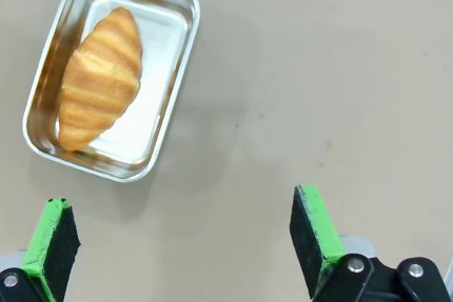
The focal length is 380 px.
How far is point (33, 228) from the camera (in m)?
0.381
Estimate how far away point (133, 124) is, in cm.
38.1
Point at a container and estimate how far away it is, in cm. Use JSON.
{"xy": [162, 5], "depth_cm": 38.3}
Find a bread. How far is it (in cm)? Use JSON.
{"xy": [102, 74], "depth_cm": 33.6}
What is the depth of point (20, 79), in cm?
38.8
